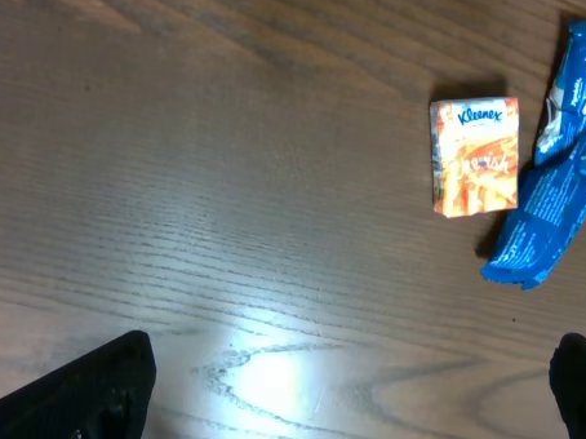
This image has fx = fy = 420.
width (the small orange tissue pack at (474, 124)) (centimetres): 5.5
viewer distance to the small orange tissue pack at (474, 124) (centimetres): 26.1
